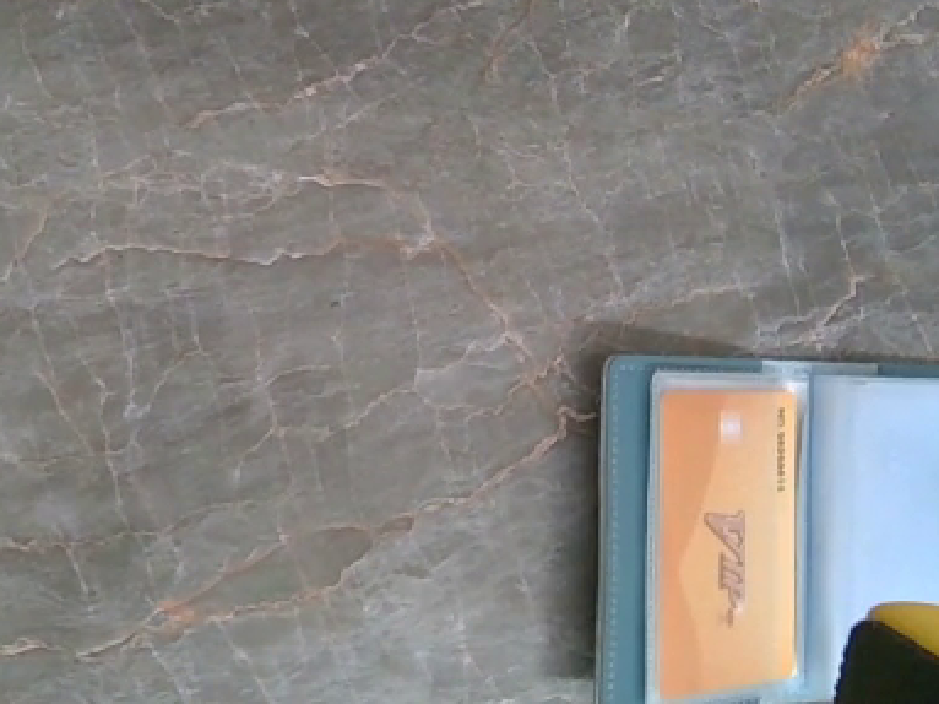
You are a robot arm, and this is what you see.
Which direction, left or right, would you tug the card holder at pixel (753, 543) to get it farther from the middle of the image?
=> Right
Which image direction, right or left, takes a centred tool toward the tan credit card at pixel (726, 440)?
=> Right
